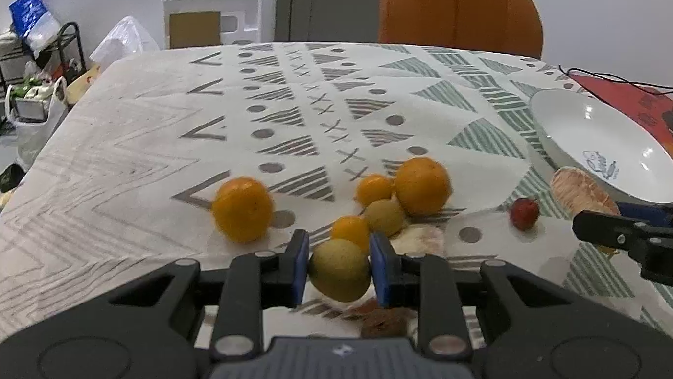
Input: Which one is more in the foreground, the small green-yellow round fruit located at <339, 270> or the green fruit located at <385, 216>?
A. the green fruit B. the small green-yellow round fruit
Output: B
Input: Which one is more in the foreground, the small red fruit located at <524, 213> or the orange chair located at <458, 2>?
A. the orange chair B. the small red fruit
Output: B
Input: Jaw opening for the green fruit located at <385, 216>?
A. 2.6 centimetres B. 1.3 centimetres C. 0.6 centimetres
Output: A
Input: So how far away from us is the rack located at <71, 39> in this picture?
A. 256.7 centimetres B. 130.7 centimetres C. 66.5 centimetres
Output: B
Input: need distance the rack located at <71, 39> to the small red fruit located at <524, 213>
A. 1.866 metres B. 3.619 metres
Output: A
